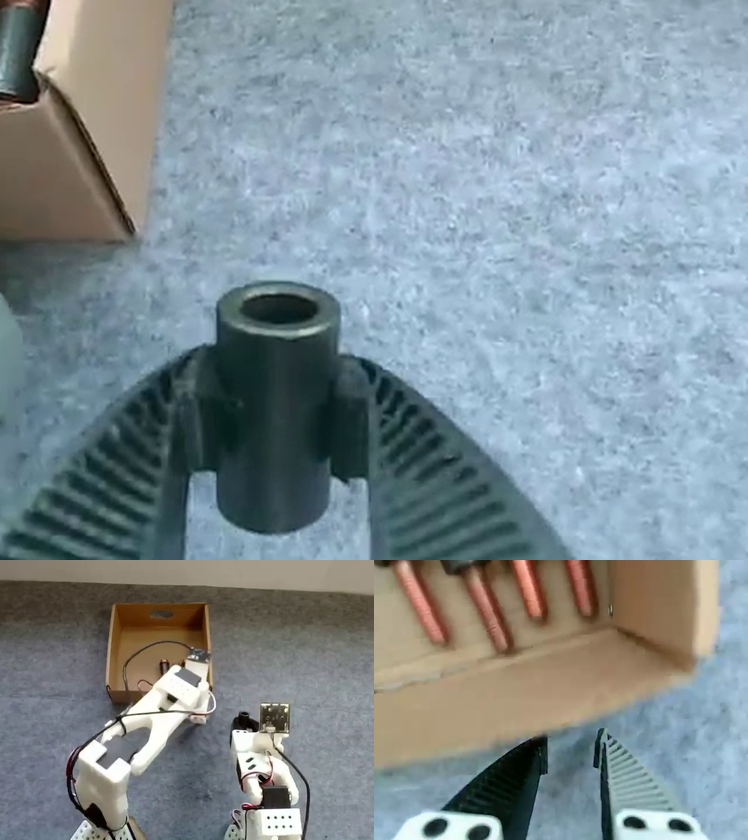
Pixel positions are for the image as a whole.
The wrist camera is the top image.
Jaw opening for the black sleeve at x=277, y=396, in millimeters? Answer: 18 millimeters wide.
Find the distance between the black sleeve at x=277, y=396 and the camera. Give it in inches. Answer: About 5 inches from the camera.
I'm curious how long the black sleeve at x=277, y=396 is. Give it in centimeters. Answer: Around 4 centimeters long.
